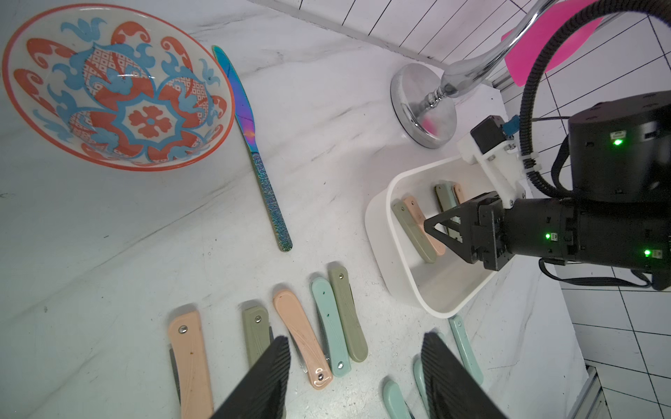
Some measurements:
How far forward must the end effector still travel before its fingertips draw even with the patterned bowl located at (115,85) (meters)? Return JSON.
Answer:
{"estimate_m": 0.156}
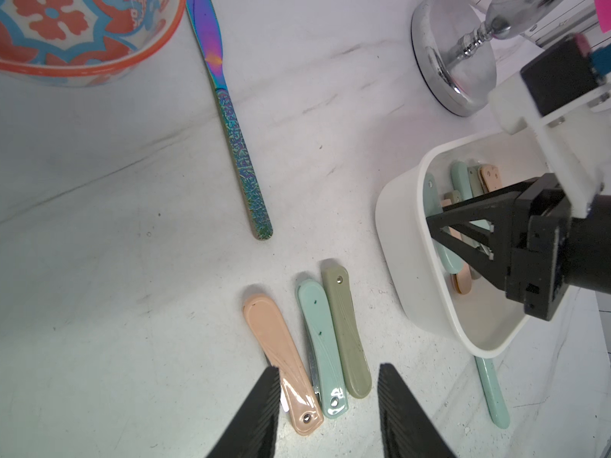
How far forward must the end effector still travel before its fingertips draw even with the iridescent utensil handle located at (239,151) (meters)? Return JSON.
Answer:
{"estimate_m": 0.124}
